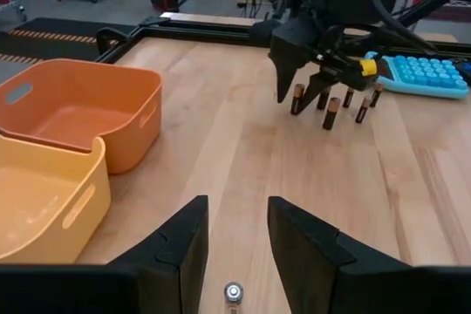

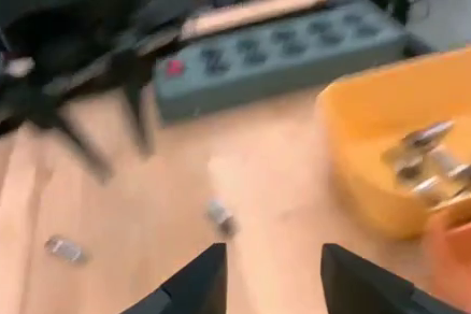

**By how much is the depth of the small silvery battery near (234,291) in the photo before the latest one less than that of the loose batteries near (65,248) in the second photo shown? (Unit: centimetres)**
10.8

